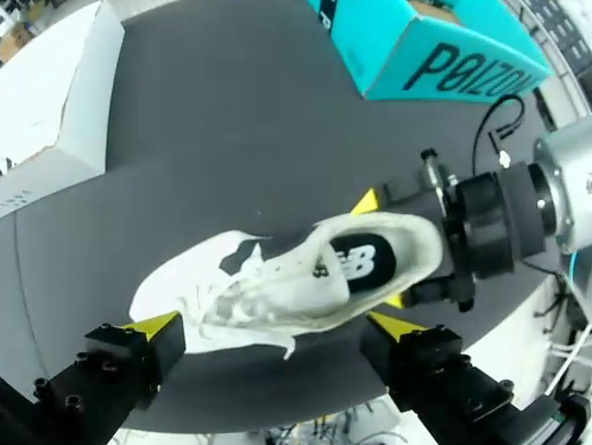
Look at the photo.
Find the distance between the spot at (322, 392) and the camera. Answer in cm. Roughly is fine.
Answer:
25cm
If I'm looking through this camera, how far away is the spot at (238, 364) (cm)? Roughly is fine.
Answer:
25cm
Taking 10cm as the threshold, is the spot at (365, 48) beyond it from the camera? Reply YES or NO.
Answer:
YES
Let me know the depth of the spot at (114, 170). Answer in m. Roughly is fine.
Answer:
0.25m
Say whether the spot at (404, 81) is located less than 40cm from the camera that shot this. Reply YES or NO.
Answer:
YES
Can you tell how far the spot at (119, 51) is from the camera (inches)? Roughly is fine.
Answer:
10in
